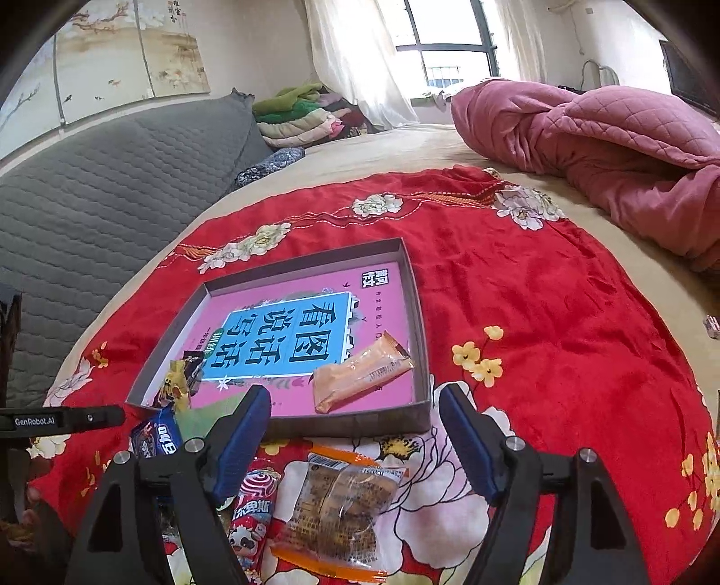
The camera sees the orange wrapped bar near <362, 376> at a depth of 8 inches.
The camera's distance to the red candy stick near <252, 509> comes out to 5 inches.
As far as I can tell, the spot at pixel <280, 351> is 10 inches from the camera.
